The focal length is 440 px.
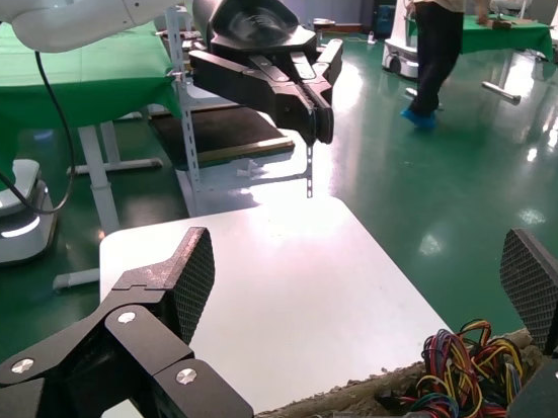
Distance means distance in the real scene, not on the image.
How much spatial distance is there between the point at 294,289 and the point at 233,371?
19.0cm

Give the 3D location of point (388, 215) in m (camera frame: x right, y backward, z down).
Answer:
(0.584, -2.301, 0.033)

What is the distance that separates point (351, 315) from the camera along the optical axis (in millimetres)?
724

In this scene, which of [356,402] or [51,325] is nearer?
[356,402]

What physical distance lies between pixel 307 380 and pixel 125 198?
2.02m

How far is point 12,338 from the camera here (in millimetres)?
1673

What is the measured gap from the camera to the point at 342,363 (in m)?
0.64

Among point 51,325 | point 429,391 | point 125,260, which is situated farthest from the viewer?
point 51,325

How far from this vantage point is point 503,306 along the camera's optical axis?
5.621 feet

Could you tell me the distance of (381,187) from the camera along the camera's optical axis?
2551 mm

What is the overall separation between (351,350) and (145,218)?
1.79 m

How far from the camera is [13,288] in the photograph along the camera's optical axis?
6.216ft

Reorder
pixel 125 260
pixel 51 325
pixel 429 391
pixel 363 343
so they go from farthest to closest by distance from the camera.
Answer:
pixel 51 325 > pixel 125 260 > pixel 363 343 > pixel 429 391

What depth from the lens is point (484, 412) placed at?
36.8 centimetres

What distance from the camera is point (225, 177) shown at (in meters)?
1.85

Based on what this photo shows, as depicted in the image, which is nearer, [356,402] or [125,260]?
[356,402]

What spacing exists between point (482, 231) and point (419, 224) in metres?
0.32

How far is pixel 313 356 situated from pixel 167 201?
185.6cm

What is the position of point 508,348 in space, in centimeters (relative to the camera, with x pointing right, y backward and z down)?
(21.3, -38.5, 13.0)

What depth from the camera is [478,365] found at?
1.299 feet

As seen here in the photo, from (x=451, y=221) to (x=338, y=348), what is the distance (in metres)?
1.78

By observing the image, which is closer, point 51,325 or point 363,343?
point 363,343

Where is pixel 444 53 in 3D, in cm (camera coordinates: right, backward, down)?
(114.4, -295.2, -108.0)
